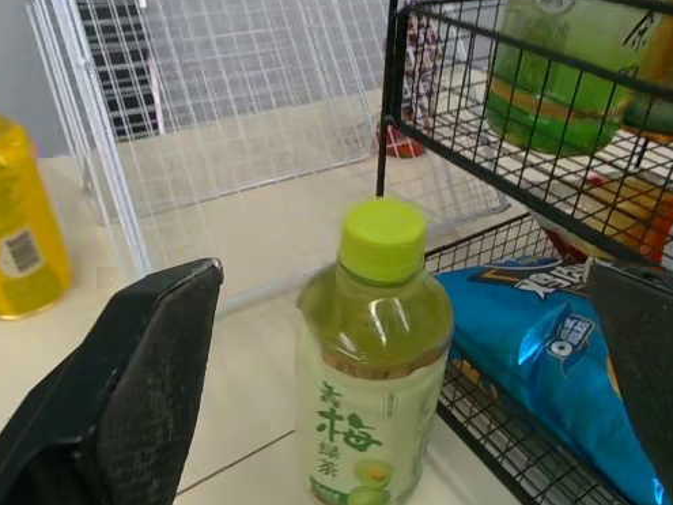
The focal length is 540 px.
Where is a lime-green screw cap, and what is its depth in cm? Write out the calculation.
Location: (382, 230)
Endpoints: (379, 282), (387, 199)
Apparent size = √((387 − 379)² + (282 − 199)²) = 83 px
True size ≈ 3.1 cm
Depth = focal length × true size / apparent size = 540 × 3.1 / 83 = 20.2 cm
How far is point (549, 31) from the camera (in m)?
0.220
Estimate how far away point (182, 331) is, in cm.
7.9
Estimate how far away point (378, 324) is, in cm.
19.1
